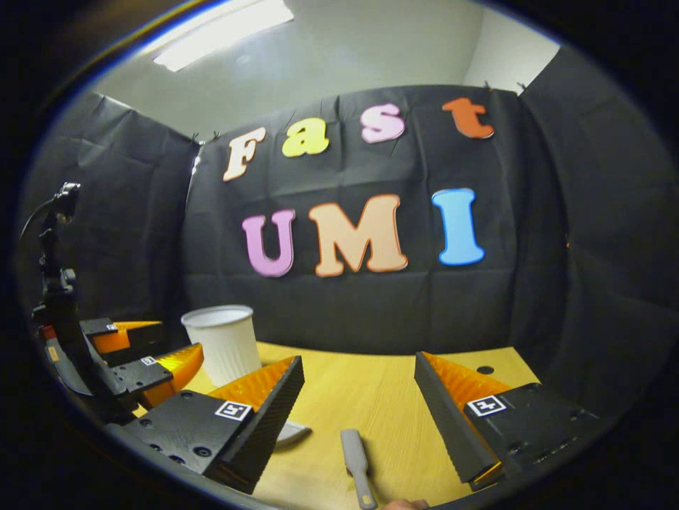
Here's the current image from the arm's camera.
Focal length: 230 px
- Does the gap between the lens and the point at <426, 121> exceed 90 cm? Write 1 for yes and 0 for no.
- 0
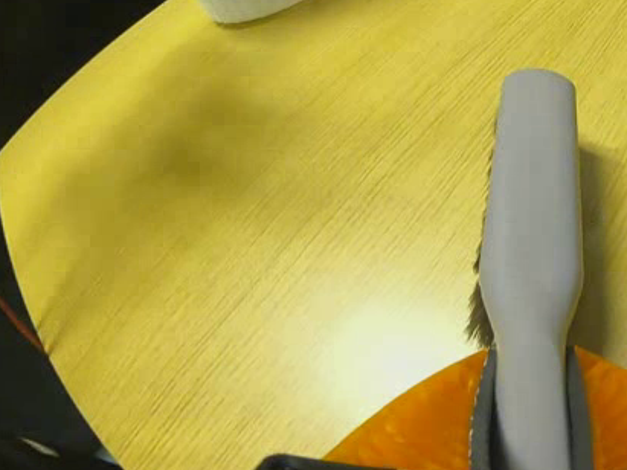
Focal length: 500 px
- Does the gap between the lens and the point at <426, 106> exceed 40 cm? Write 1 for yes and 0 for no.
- 0
